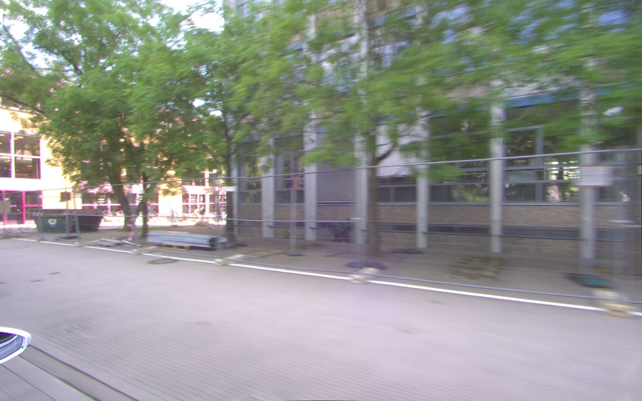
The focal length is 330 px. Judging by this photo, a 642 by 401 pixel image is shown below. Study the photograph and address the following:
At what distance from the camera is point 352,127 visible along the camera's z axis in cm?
558

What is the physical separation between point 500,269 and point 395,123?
4075 millimetres

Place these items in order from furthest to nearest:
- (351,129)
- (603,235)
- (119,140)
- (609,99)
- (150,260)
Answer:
(119,140), (603,235), (150,260), (351,129), (609,99)

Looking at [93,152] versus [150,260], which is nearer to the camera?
[150,260]

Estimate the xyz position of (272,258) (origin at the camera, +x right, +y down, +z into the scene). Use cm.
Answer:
(-125, 129, 840)

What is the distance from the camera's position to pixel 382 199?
14701mm

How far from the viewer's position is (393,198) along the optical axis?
14.4 m

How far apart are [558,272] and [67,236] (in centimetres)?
1666

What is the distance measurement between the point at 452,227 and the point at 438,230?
546 mm

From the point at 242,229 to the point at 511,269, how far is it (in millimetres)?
14663

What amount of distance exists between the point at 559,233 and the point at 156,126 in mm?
13297

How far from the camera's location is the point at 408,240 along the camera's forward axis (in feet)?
45.8

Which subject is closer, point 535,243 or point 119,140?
point 535,243

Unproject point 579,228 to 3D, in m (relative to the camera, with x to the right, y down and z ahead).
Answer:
(8.66, 0.69, 11.02)

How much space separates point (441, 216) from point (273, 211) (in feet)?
28.4

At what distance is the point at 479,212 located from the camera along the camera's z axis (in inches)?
495

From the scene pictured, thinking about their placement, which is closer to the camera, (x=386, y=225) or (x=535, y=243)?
(x=535, y=243)

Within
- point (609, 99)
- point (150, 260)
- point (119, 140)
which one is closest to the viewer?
point (609, 99)

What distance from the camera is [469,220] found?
12728 mm

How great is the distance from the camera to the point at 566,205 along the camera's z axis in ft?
36.7

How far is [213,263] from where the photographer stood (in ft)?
26.1

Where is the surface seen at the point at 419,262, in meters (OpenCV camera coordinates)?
(2.38, 1.30, 7.98)

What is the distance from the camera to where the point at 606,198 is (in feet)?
35.4
